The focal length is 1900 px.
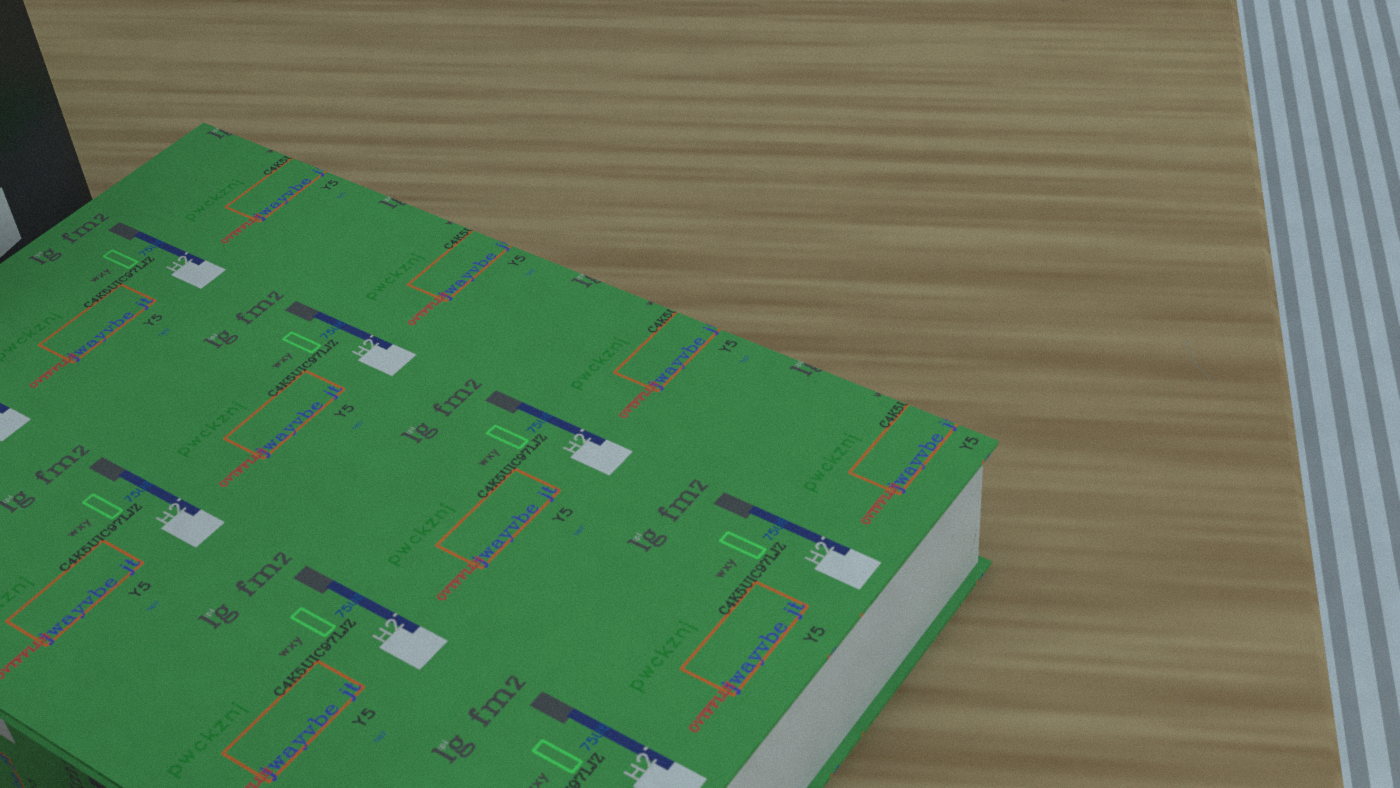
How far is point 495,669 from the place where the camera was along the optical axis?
297mm

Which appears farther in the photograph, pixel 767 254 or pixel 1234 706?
pixel 767 254

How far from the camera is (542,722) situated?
0.947ft

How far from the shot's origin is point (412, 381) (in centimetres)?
34.8

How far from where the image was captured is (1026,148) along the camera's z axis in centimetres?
44.4

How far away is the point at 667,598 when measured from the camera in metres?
0.306

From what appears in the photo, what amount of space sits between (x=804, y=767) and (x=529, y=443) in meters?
0.074

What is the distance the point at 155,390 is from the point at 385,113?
141 mm

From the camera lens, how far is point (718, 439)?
332mm

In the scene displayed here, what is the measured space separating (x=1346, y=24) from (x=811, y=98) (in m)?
1.416

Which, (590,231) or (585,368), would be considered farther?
(590,231)

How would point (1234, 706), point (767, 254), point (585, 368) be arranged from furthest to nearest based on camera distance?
point (767, 254)
point (585, 368)
point (1234, 706)

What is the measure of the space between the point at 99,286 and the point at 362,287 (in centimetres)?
5.3

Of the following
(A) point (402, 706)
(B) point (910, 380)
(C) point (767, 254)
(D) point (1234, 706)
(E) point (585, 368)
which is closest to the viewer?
(A) point (402, 706)

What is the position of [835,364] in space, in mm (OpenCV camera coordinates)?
(28, -6, 393)

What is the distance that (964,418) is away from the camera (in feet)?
1.241

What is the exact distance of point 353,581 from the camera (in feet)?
1.026

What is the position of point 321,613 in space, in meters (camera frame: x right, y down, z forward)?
(-0.061, 0.036, 0.308)

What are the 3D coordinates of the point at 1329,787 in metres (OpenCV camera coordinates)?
(0.103, 0.064, 0.309)

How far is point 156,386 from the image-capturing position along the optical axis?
1.154 ft

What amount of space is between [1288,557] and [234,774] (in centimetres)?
18.9

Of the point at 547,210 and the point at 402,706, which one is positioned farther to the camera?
the point at 547,210

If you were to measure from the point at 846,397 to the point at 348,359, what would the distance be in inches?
3.67
